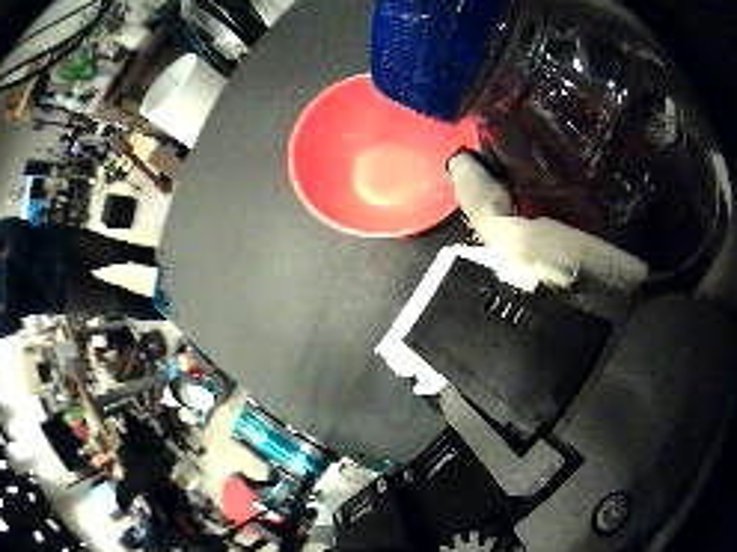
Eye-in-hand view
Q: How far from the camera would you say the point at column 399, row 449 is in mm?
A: About 271 millimeters from the camera.
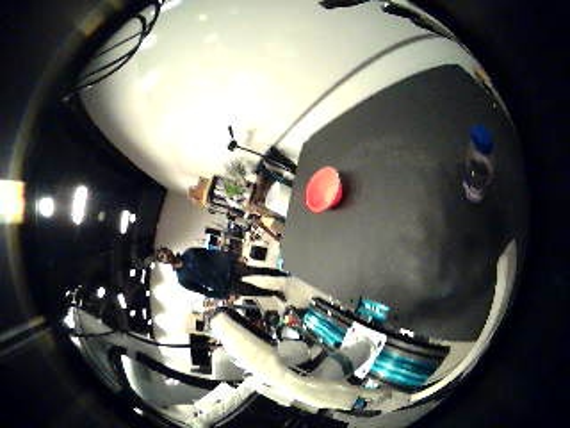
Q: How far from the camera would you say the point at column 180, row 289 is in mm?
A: About 4342 millimeters from the camera.
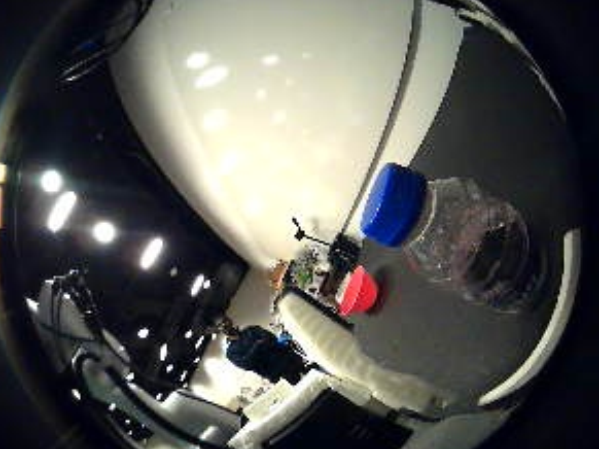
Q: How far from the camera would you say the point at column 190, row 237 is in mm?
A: About 3500 millimeters from the camera.
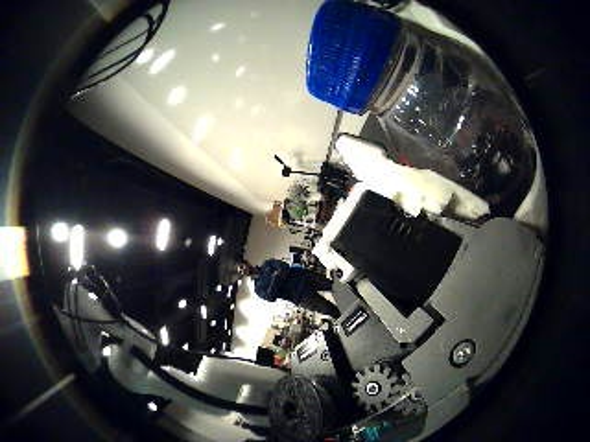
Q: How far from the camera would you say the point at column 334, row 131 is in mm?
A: About 785 millimeters from the camera.
